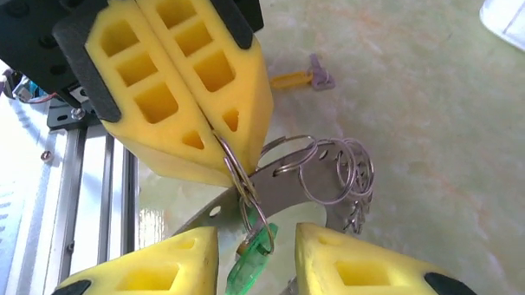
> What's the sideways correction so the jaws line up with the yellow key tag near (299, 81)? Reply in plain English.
Probably 4.9 centimeters right.
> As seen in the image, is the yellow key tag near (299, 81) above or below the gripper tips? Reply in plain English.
The yellow key tag near (299, 81) appears above the gripper tips in the image.
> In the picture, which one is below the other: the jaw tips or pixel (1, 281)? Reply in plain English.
In the picture, pixel (1, 281) is below the jaw tips.
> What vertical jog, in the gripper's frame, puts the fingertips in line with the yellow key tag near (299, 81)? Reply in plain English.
Move 5.0 centimeters down.
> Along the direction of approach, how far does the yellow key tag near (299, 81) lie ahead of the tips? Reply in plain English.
26.5 centimeters forward.
